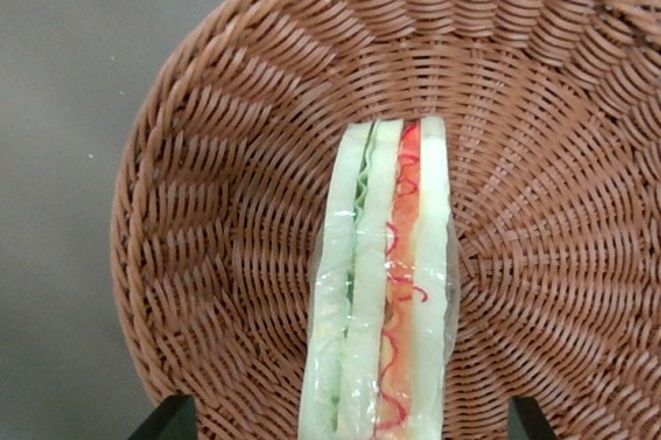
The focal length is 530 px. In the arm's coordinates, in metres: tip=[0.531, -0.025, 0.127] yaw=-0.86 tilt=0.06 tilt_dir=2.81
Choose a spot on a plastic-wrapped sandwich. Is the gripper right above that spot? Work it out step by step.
Plastic-wrapped sandwich: pixel (376, 325)
Where the gripper would land: (361, 382)
Error right in the picture ≈ 0.004 m
Error up in the picture ≈ 0.014 m
Picture right, in the arm's axes = (cos(yaw), sin(yaw)) = (cos(-0.86), sin(-0.86)) = (0.652, -0.758)
Picture up, in the arm's axes = (-sin(yaw), cos(yaw)) = (0.758, 0.652)
Move = error right * picture right + error up * picture up = 0.004 * (0.652, -0.758) + 0.014 * (0.758, 0.652) = (0.013, 0.006) m
Target = tip + move = (0.531, -0.025) + (0.013, 0.006) = (0.544, -0.019) m
Length of the move = sqrt(0.013^2 + 0.006^2) = 0.014 m
Lined up (within 0.02 m)? 0.014 < 0.02, so yes
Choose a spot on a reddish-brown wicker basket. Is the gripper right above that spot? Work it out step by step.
Reddish-brown wicker basket: pixel (597, 174)
Where the gripper would land: (361, 382)
Error right in the picture ≈ 0.106 m
Error up in the picture ≈ 0.060 m
Picture right, in the arm's axes = (cos(yaw), sin(yaw)) = (cos(-0.86), sin(-0.86)) = (0.652, -0.758)
Picture up, in the arm's axes = (-sin(yaw), cos(yaw)) = (0.758, 0.652)
Move = error right * picture right + error up * picture up = 0.106 * (0.652, -0.758) + 0.060 * (0.758, 0.652) = (0.115, -0.041) m
Target = tip + move = (0.531, -0.025) + (0.115, -0.041) = (0.646, -0.066) m
Length of the move = sqrt(0.115^2 + (-0.041)^2) = 0.122 m
Lined up (within 0.02 m)? 0.122 >= 0.02, so no
